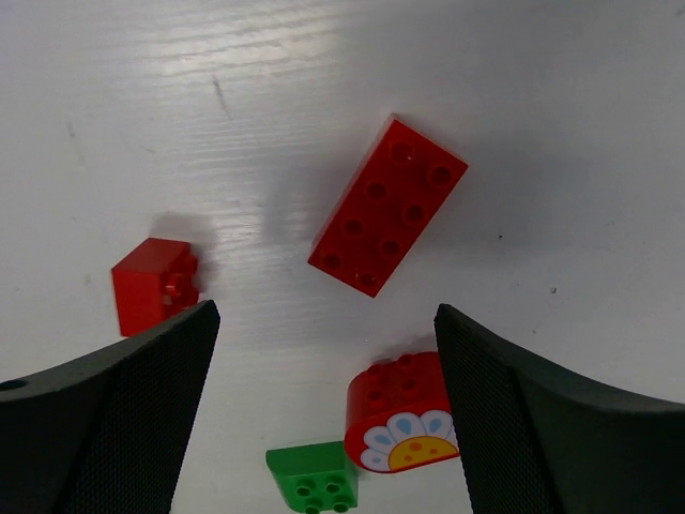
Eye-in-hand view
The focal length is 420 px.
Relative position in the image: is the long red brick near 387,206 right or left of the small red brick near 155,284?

right

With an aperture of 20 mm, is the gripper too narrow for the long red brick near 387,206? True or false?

true

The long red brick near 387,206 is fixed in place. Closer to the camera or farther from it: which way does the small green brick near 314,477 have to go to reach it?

closer

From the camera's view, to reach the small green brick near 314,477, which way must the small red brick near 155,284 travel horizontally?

right

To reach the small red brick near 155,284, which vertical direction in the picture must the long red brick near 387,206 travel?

down

